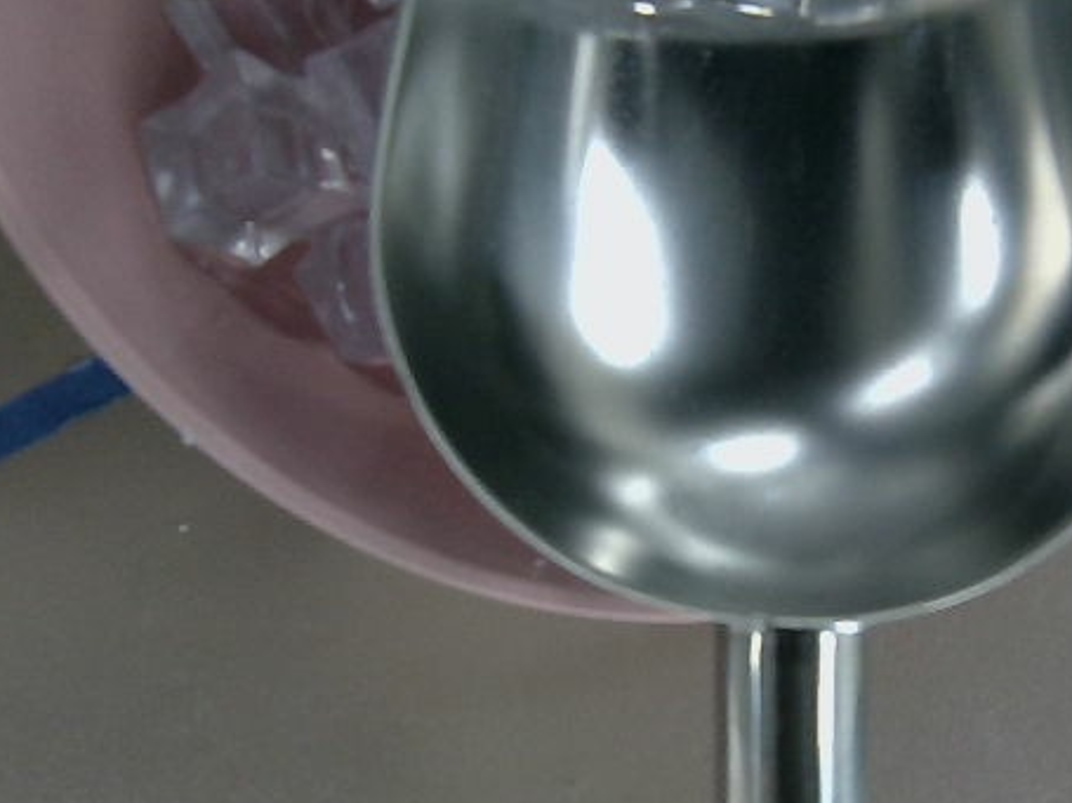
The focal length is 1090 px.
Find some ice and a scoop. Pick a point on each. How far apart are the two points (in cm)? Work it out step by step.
Ice: at (246, 168), depth ~ 17.1 cm
Scoop: at (795, 239), depth ~ 12.9 cm
Difference across the image ~ 8.5 cm
Depth difference = 17.1 - 12.9 = 4.2 cm
Total distance = sqrt(difference across the image**2 + depth difference**2) = sqrt(8.5**2 + 4.2**2) = 9.5 cm
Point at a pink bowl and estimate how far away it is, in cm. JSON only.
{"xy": [57, 50], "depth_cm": 15.3}
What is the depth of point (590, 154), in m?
0.130
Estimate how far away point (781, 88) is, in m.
0.130
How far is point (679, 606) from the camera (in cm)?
11.7
